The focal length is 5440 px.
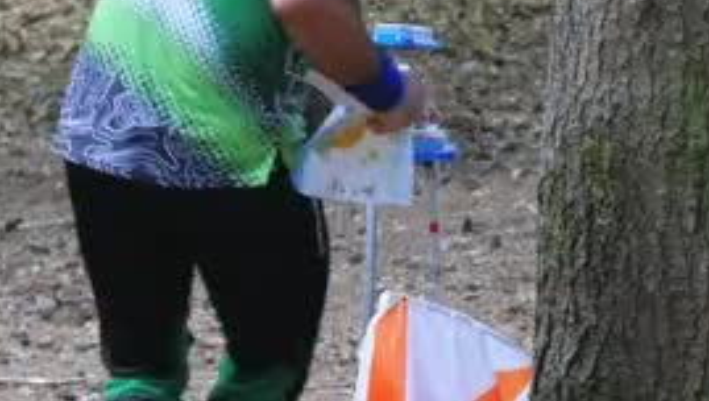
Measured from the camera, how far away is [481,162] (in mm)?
17702

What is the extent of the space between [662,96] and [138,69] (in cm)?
82

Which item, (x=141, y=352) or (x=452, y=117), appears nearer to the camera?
(x=141, y=352)

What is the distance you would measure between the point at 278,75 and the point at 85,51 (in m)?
0.34

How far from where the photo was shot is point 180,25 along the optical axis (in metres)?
8.02

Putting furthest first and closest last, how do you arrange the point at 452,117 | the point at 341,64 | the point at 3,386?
the point at 452,117 > the point at 3,386 > the point at 341,64

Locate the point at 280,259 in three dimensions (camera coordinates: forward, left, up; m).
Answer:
(8.30, 0.11, -0.09)

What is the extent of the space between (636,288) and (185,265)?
2.75 feet

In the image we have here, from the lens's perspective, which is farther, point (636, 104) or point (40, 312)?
point (40, 312)

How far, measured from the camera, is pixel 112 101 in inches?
320

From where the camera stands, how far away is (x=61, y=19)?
22.3 metres

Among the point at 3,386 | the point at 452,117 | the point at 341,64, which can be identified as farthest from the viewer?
the point at 452,117

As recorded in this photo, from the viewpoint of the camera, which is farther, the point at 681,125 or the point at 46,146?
the point at 46,146

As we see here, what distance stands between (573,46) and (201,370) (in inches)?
218

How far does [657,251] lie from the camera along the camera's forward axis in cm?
782

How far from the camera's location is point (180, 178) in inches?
318

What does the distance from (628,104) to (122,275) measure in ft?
3.09

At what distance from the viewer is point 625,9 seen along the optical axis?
782cm

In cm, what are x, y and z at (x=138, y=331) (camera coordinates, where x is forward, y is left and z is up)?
(842, 33, -20)

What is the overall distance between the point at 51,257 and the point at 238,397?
7.65 meters

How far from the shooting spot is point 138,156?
8087mm

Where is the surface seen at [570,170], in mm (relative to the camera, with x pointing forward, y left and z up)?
(7952, -316, 44)

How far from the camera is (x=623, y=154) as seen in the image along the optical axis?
7.83 meters
